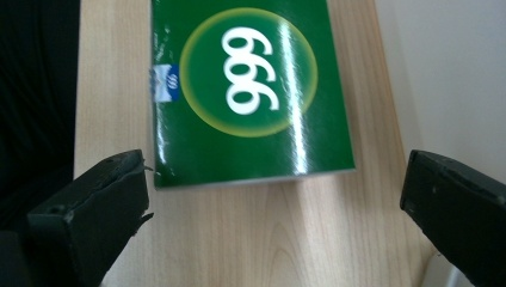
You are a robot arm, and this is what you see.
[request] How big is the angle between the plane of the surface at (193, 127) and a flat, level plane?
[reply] 4 deg
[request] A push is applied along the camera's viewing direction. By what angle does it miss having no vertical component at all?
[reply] 78 deg
